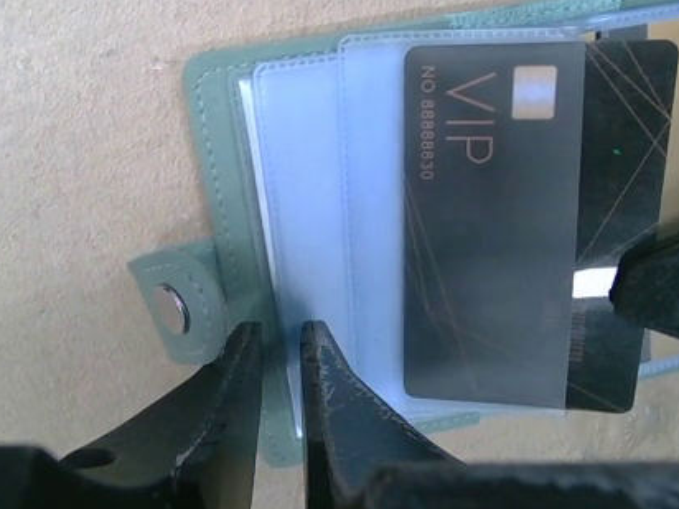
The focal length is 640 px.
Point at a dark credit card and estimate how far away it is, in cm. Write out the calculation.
Pixel: (490, 149)
Edge pixels: (494, 45), (494, 401)
Span in pixels = 401 - 45 = 356 px
Actual span ≈ 8.5 cm
Distance = focal length × actual span / span in pixels = 640 × 8.5 / 356 = 15.3 cm
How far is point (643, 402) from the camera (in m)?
0.184
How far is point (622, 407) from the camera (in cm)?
15.6
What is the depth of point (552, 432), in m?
0.181
